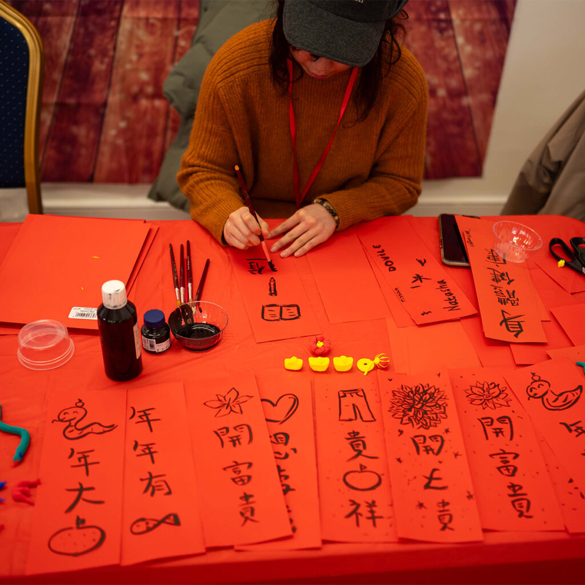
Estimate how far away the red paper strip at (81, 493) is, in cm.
69.7
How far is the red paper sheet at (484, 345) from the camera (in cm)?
97.6
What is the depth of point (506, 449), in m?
0.771
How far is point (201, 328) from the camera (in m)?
0.969
